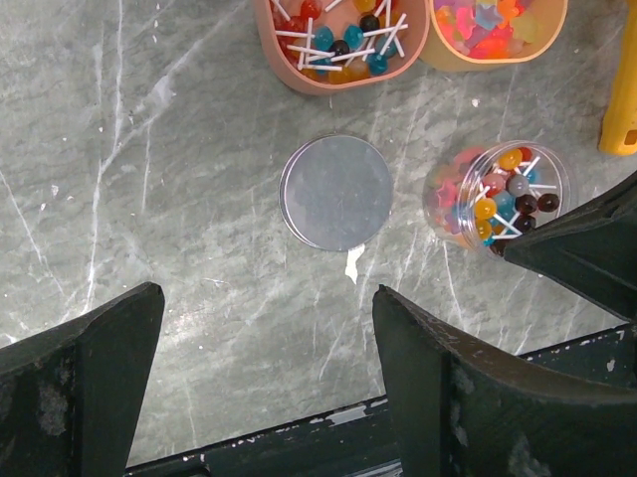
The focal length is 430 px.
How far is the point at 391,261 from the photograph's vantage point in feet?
1.127

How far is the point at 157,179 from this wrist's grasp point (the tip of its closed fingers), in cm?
17.1

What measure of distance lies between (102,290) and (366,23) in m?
0.254

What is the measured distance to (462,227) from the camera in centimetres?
30.2

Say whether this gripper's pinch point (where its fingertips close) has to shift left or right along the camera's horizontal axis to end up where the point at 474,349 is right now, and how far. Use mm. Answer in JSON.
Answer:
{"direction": "right", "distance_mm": 50}

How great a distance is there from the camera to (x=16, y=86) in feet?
0.811

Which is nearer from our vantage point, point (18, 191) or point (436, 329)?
point (436, 329)

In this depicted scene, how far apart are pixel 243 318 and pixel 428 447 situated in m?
0.236

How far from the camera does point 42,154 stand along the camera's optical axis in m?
0.257

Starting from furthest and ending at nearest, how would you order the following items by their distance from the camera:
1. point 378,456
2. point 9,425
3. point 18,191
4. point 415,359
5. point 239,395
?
point 378,456
point 239,395
point 18,191
point 415,359
point 9,425

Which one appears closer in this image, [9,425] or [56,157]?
[9,425]

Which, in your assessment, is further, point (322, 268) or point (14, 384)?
point (322, 268)

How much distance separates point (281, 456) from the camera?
34.3 cm

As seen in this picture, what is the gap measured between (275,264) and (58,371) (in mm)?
240

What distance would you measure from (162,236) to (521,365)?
0.825ft

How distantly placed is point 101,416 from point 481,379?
0.271 ft

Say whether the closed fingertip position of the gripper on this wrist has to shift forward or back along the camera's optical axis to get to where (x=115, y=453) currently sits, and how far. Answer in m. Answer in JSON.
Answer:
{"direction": "back", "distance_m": 0.043}

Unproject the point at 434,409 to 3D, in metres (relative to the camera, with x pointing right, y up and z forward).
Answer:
(0.024, -0.035, 0.090)

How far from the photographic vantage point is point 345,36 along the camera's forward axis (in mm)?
289

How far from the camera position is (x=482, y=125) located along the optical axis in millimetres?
346

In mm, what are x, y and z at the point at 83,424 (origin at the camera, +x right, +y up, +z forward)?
(-50, -40, 86)

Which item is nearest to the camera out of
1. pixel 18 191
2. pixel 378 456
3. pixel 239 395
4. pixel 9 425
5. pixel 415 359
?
pixel 9 425

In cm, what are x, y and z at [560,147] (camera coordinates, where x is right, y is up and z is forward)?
(20.0, 7.5, 37.2)

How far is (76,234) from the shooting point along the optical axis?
27.1 cm

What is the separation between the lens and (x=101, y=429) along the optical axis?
0.095 meters

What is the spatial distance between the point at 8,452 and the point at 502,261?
14.62 inches

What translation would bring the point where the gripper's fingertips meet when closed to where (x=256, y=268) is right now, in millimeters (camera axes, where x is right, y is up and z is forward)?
(-28, -4, 164)
